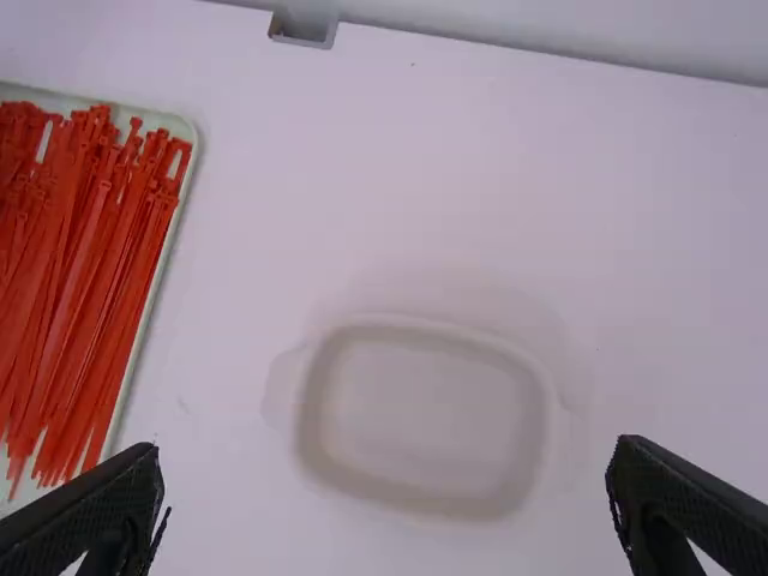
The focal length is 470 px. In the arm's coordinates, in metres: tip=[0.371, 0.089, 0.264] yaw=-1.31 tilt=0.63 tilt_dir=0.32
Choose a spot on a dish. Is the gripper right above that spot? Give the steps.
Dish: pixel (420, 409)
Going straight down, the gripper lands at: (407, 401)
Offset right in the picture ≈ 0.011 m
Offset up in the picture ≈ -0.007 m
Picture right, in the arm's axes = (cos(yaw), sin(yaw)) = (cos(-1.31), sin(-1.31)) = (0.258, -0.966)
Picture up, in the arm's axes = (-sin(yaw), cos(yaw)) = (0.966, 0.258)
Move = offset right × picture right + offset up × picture up = 0.011 × (0.258, -0.966) + (-0.007) × (0.966, 0.258) = (-0.004, -0.012) m
Target = tip + move = (0.371, 0.089) + (-0.004, -0.012) = (0.367, 0.077) m
Length of the move = √((-0.004)² + (-0.012)²) = 0.013 m
Lined up (within 0.02 m)? 0.013 < 0.02, so yes
